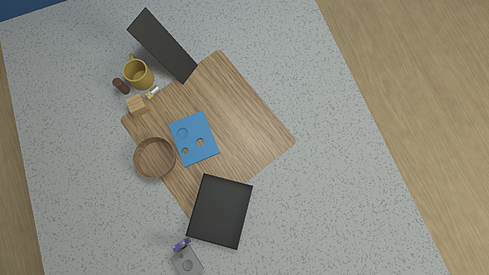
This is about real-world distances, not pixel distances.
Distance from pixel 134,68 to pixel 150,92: 10.8 cm
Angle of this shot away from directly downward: 14°
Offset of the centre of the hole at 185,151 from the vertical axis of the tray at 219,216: 22.3 cm
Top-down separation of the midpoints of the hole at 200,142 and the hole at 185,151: 5.7 cm
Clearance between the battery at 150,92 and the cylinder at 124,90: 6.0 cm
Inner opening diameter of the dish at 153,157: 13.0 cm
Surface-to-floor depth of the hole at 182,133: 0.9 cm
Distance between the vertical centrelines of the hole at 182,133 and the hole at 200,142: 6.7 cm
